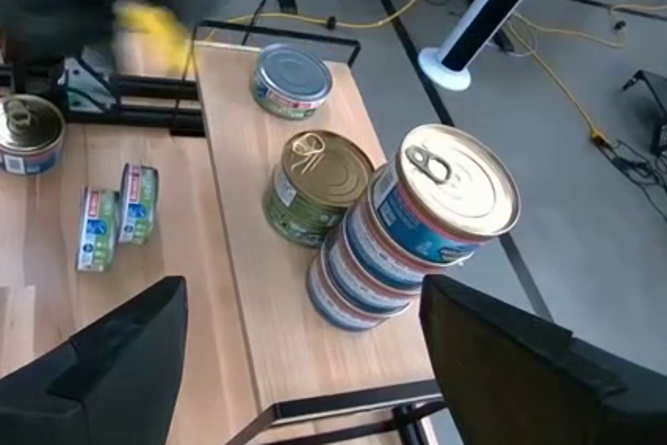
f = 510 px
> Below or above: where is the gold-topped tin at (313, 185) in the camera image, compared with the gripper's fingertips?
Above.
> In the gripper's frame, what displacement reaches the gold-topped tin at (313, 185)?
3.0 centimetres to the right / 7.4 centimetres down / 30.2 centimetres forward.
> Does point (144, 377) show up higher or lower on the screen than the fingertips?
Lower.
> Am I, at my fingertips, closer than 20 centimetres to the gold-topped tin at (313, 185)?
No.
